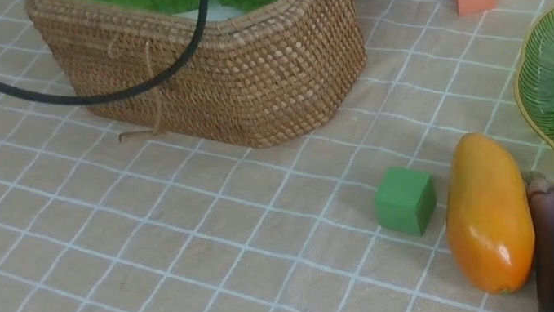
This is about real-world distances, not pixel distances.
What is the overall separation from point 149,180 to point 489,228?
1.031ft

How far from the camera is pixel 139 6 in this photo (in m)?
0.74

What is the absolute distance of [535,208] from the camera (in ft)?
1.60

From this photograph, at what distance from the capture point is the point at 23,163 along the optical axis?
0.72 m

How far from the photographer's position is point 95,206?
655mm

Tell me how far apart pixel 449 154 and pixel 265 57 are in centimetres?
16.4

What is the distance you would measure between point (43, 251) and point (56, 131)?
14.2 centimetres

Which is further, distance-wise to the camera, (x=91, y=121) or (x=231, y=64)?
(x=91, y=121)

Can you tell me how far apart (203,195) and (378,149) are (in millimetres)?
149

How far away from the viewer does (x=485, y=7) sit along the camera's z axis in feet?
2.27

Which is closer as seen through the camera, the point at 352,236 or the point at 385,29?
the point at 352,236

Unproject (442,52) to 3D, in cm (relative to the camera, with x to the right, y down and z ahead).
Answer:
(15.0, -9.5, 66.9)

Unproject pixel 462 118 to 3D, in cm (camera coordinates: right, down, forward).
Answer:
(15.4, -3.2, 60.8)

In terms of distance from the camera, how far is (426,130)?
0.61 m

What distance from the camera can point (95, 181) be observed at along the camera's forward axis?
0.68 meters

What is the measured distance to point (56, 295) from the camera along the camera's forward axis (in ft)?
1.97

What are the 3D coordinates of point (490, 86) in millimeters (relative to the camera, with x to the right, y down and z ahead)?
(183, -61, 625)

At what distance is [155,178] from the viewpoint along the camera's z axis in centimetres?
65.6

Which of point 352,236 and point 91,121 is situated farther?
point 91,121

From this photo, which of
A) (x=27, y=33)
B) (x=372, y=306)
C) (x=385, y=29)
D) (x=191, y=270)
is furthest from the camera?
(x=27, y=33)

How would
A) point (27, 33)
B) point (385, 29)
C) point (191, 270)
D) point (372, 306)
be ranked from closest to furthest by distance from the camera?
point (372, 306), point (191, 270), point (385, 29), point (27, 33)

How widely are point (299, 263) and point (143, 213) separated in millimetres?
152

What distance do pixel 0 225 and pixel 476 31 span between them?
45.2 centimetres
